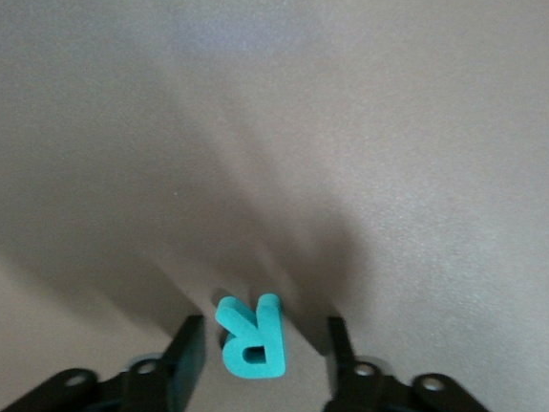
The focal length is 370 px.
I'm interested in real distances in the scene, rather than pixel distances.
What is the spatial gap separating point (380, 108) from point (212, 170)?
65mm

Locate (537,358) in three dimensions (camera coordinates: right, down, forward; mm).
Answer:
(111, 65, 151)

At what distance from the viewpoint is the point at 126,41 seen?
129 millimetres

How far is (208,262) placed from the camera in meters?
0.15

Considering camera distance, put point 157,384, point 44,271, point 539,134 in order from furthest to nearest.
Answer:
point 44,271 > point 539,134 > point 157,384

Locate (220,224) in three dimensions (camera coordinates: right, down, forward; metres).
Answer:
(-0.021, 0.007, 0.144)

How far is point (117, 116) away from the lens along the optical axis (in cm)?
13.6

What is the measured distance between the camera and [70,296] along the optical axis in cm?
15.6

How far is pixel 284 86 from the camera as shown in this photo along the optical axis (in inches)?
5.12

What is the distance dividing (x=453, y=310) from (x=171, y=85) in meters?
0.14

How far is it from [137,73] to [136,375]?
10.0 centimetres

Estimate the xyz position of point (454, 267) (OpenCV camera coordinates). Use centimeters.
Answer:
(7.1, 2.4, 14.3)

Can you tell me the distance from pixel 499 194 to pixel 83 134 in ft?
0.51

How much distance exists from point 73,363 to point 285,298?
98 mm

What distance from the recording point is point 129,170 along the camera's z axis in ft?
0.46

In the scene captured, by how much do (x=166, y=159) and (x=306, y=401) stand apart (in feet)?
0.39

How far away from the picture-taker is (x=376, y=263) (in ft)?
0.47

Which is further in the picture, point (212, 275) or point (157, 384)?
point (212, 275)

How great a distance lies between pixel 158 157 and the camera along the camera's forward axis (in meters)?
0.14

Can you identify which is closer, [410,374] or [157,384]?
[157,384]

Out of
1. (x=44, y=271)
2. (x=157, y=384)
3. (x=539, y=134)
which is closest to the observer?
(x=157, y=384)

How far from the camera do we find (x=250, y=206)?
142 millimetres
